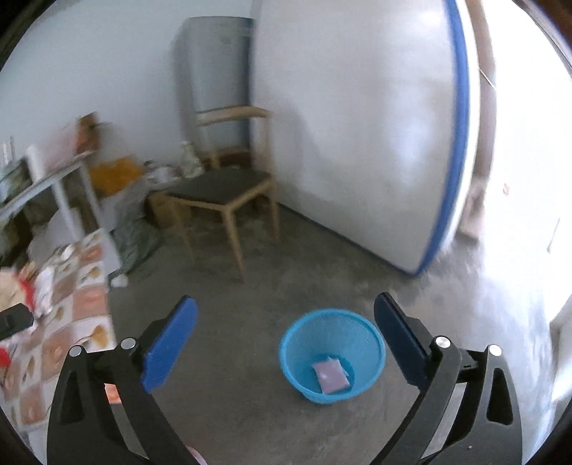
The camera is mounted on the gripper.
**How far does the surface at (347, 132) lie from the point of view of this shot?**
0.932 m.

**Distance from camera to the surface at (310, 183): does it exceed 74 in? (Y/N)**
N.

